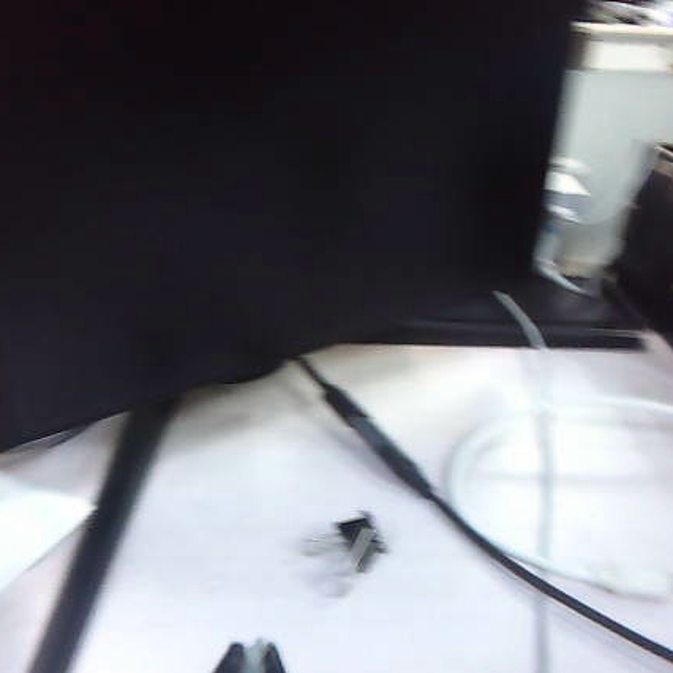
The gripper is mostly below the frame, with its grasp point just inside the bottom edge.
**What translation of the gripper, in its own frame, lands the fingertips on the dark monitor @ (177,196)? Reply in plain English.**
5.6 cm left, 0.0 cm up and 23.9 cm forward from the fingertips.

